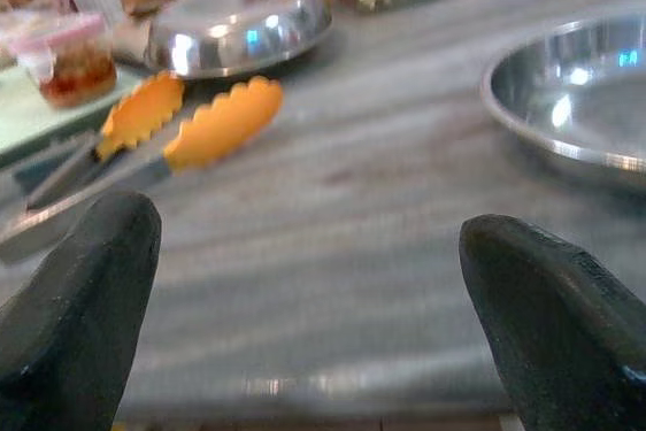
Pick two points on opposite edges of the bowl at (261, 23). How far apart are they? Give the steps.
True span ≈ 15.4 cm
Endpoints: (150, 43), (329, 12)
Span in pixels = √((329 − 150)² + (43 − 12)²) = 182 px
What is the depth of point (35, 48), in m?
0.35
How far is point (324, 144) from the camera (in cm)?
26.4
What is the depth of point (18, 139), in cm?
33.8
